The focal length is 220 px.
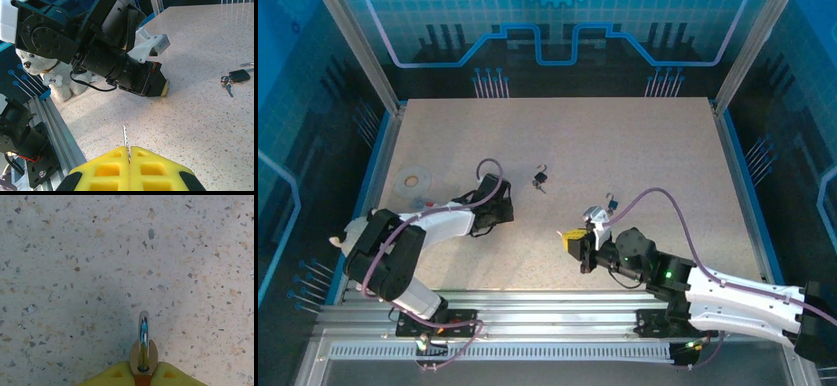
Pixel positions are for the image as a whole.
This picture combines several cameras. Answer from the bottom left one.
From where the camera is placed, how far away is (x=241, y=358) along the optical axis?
0.11 m

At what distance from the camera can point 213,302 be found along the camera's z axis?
11.4 centimetres

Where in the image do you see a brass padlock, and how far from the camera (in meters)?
(143, 352), 0.080 meters

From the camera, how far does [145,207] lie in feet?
0.37

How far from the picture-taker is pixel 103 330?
106mm

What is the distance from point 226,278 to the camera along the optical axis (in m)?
0.12

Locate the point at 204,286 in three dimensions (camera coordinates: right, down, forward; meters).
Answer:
(0.041, -0.002, 0.114)

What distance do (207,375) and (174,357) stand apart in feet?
0.07

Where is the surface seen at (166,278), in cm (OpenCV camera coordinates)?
(2.1, -0.6, 11.2)

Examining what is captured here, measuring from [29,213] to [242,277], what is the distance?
4.50 inches

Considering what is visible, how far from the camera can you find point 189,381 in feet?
0.24

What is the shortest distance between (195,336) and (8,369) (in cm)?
9.0

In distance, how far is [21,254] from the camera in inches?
4.10

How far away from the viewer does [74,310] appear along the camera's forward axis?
0.344 feet

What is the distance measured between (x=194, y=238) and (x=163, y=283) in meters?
0.03
